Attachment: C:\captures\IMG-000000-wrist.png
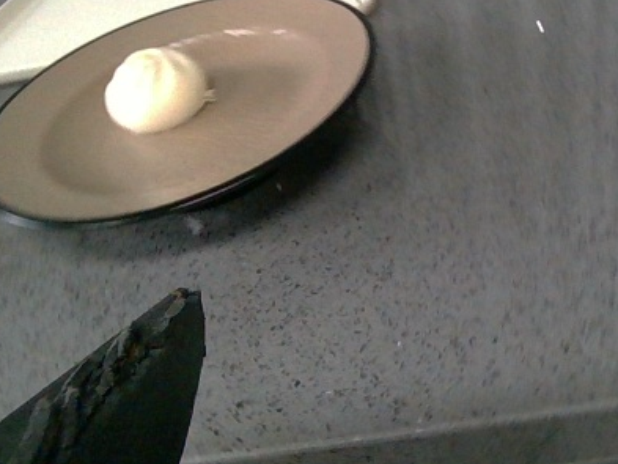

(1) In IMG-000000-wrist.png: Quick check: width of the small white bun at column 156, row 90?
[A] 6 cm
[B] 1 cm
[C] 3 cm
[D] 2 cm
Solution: [A]
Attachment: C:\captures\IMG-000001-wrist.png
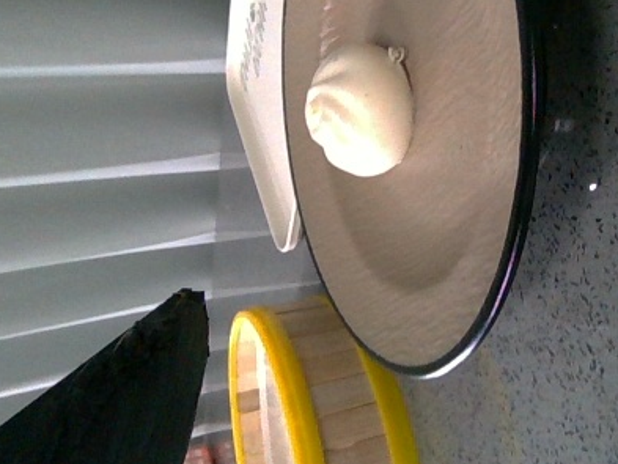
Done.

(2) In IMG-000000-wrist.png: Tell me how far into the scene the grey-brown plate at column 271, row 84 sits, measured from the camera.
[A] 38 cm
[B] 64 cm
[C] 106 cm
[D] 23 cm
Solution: [A]
